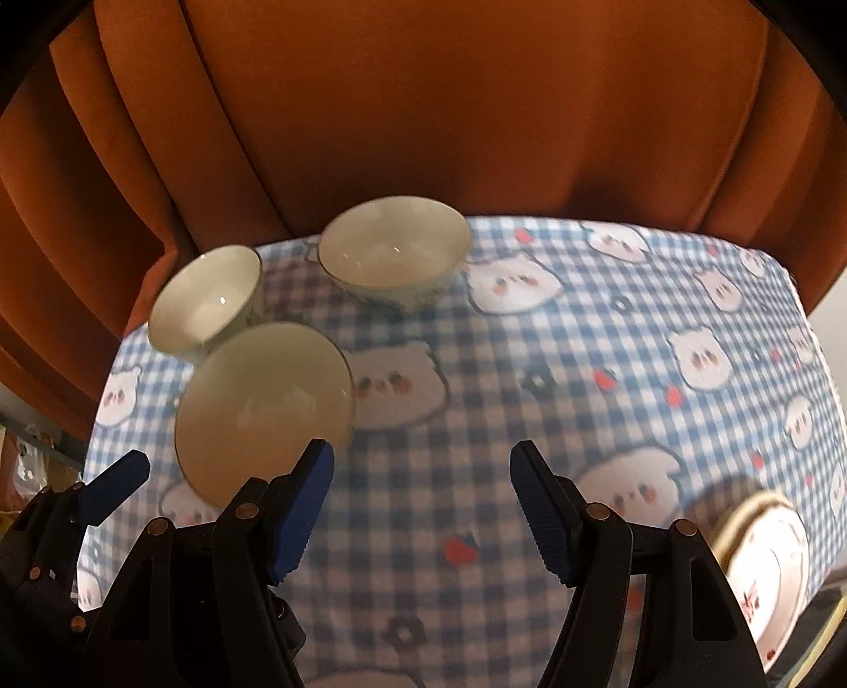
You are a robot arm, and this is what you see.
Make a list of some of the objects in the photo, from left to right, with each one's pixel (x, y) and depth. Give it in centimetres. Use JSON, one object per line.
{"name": "cream ceramic bowl", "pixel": [219, 294], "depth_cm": 27.5}
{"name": "cream ceramic bowl", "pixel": [252, 408], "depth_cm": 21.4}
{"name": "cream ceramic bowl", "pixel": [401, 254], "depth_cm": 29.2}

